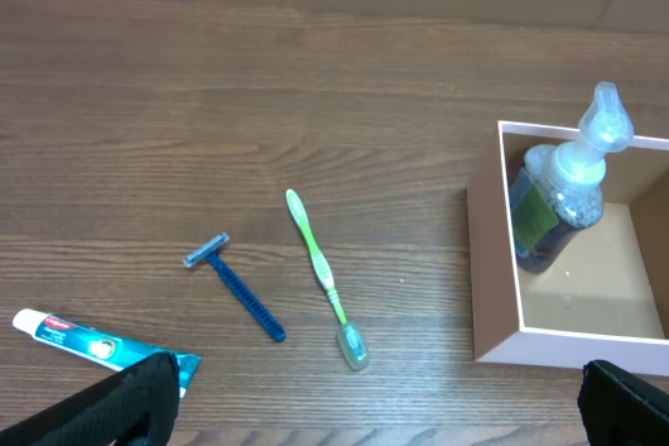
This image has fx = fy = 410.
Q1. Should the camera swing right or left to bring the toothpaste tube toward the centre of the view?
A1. Left

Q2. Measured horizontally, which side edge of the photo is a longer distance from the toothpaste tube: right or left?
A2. Right

